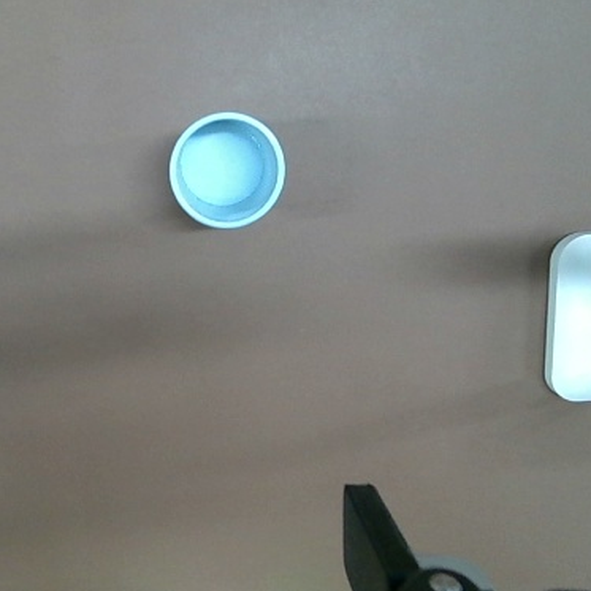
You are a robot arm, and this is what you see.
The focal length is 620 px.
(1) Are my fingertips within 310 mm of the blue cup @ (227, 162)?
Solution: no
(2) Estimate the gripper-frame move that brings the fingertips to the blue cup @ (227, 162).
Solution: 35 mm right, then 116 mm up, then 412 mm forward
